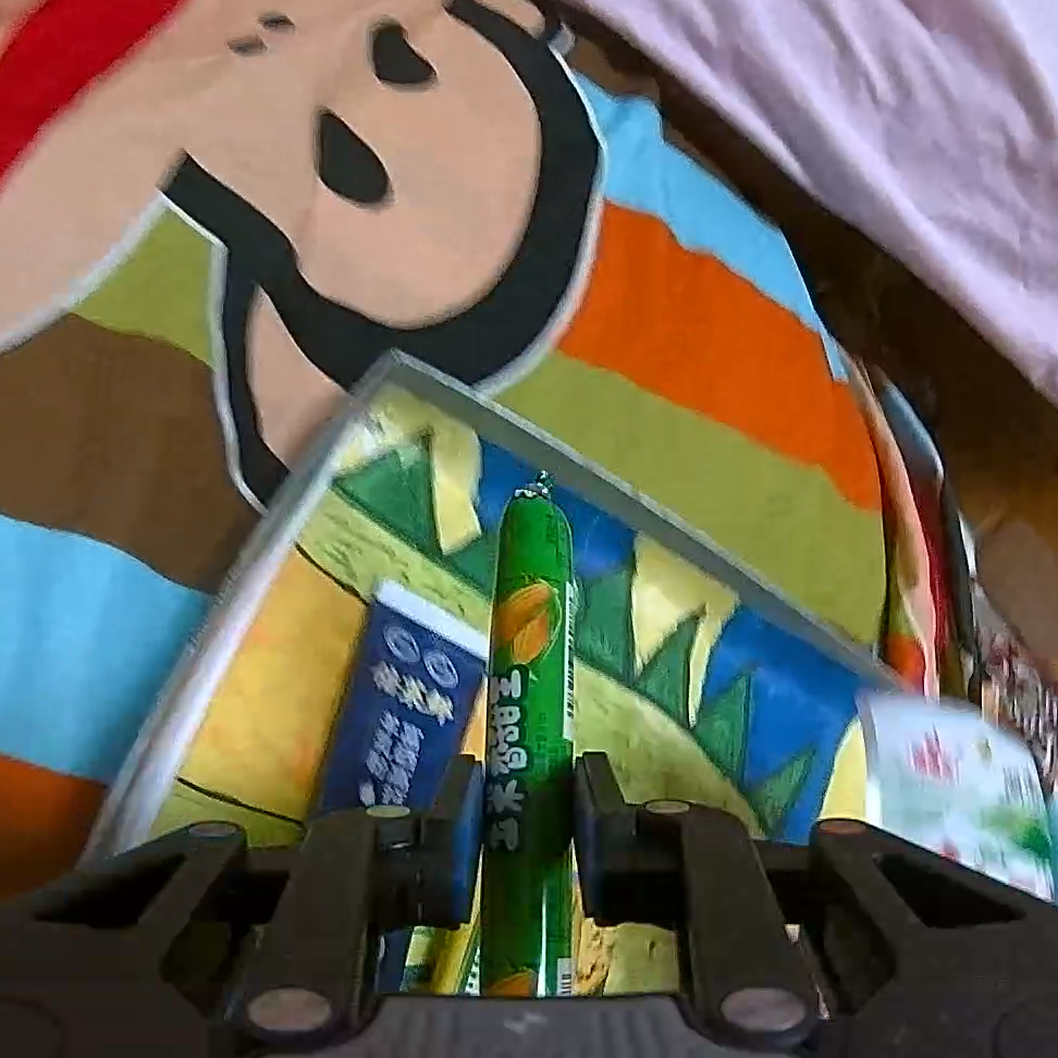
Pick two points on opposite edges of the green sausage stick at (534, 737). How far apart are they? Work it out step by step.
Actual size ≈ 1.6 cm
Endpoints: (487, 737), (571, 737)
Size in pixels = 571 - 487 = 84 px
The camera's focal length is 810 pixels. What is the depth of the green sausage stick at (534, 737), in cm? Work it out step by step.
Distance = focal length × actual size / size in pixels = 810 × 1.6 / 84 = 15.4 cm
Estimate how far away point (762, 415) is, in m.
0.391
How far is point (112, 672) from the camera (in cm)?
19.5
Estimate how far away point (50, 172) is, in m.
0.203
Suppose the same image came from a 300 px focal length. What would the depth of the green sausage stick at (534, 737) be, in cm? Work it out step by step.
Distance = focal length × actual size / size in pixels = 300 × 1.6 / 84 = 5.7 cm
